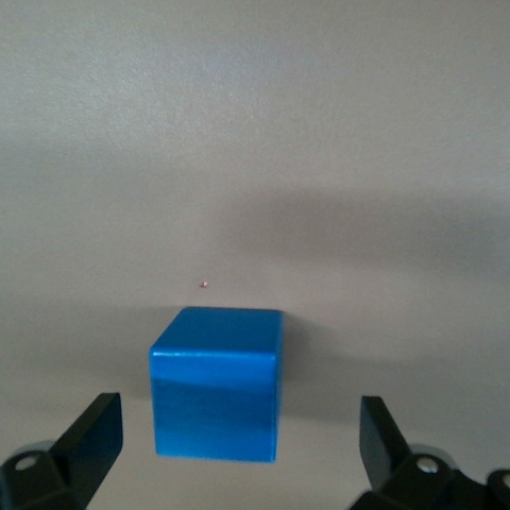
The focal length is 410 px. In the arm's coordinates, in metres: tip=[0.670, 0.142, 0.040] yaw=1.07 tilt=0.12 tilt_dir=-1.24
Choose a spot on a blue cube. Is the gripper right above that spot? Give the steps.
Blue cube: pixel (216, 400)
Where the gripper would land: (245, 406)
Gap right in the picture ~ -0.011 m
Gap up in the picture ~ 0.005 m
Picture right, in the arm's axes = (cos(yaw), sin(yaw)) = (cos(1.07), sin(1.07)) = (0.480, 0.877)
Picture up, in the arm's axes = (-sin(yaw), cos(yaw)) = (-0.877, 0.480)
Move = gap right * picture right + gap up * picture up = -0.011 * (0.480, 0.877) + 0.005 * (-0.877, 0.480) = (-0.010, -0.007) m
New position = tip + move = (0.670, 0.142) + (-0.010, -0.007) = (0.660, 0.135) m
Distance to move = sqrt((-0.010)**2 + (-0.007)**2) = 0.012 m
Lined up (within 0.02 m)? 0.012 < 0.02, so yes
